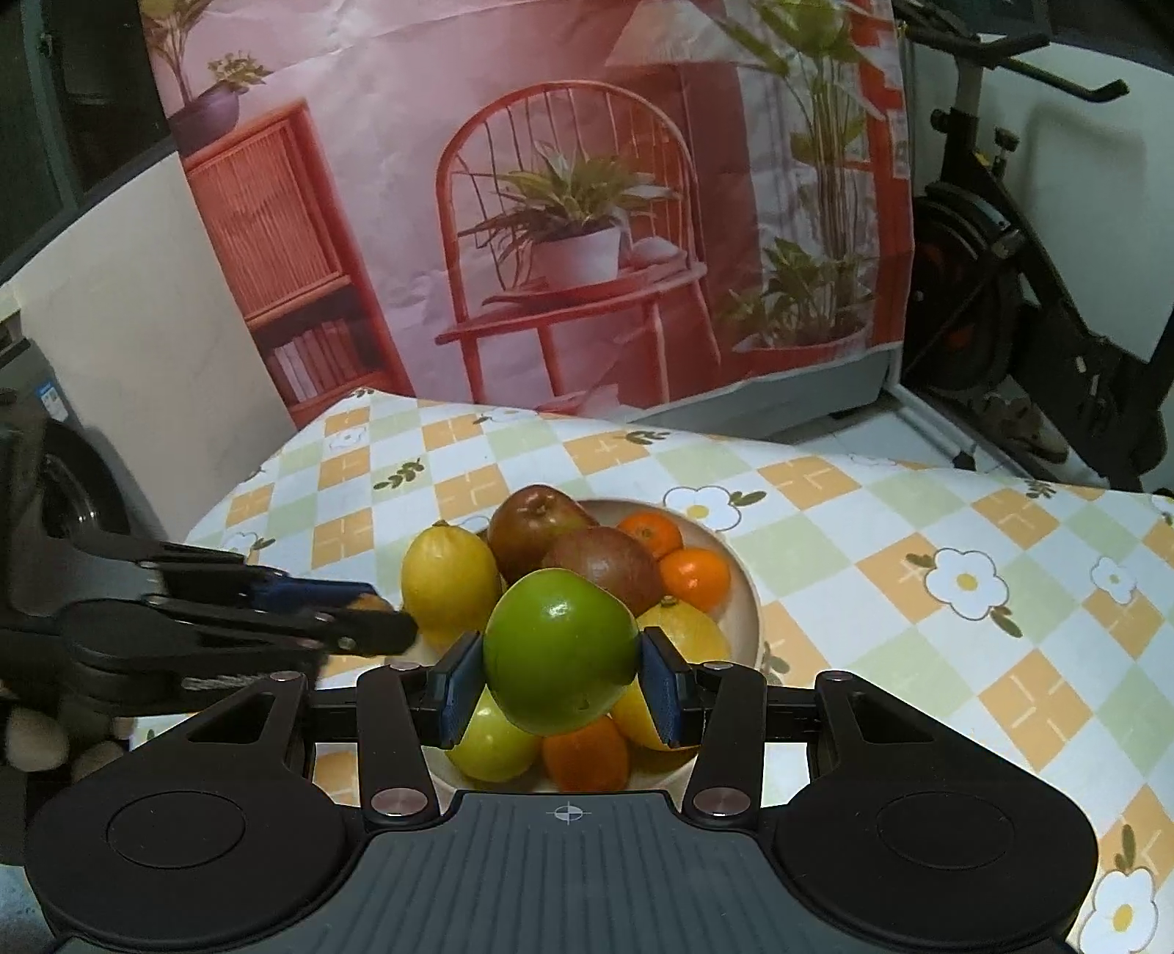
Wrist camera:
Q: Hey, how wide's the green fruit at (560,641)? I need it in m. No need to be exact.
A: 0.04
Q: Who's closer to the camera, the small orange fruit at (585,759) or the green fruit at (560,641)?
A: green fruit
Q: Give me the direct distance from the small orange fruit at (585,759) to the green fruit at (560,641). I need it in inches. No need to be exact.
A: 4
